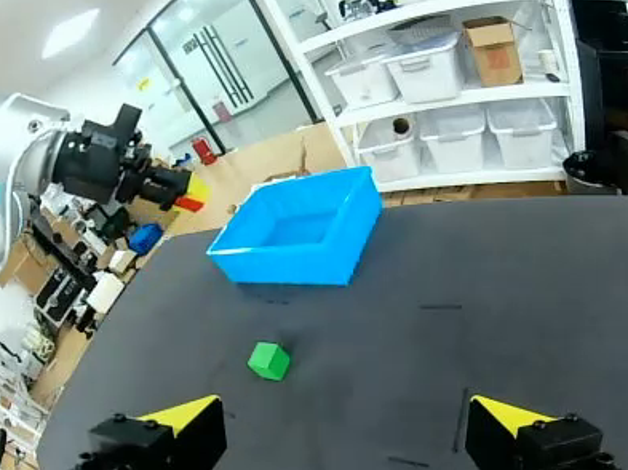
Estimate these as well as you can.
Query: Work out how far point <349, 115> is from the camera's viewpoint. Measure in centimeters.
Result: 150.6
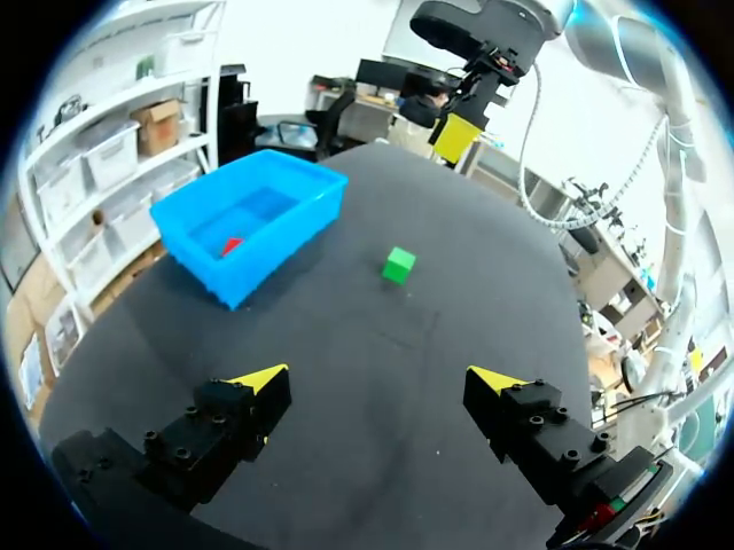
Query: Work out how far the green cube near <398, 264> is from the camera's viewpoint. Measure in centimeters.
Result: 29.0
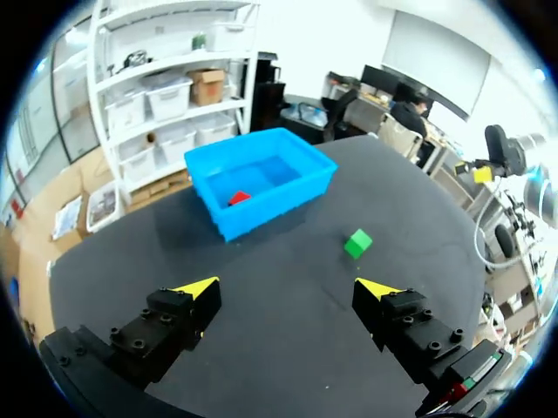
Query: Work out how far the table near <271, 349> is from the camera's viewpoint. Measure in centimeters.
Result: 17.2
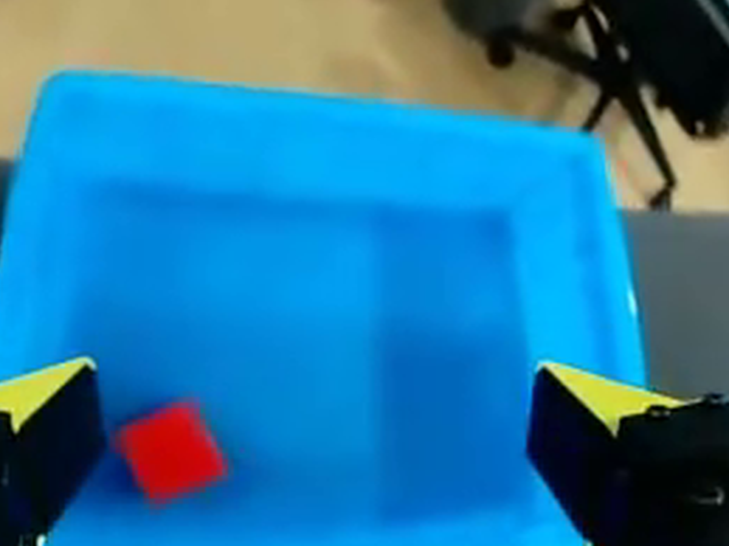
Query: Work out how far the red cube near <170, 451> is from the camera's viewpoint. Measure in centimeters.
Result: 19.3
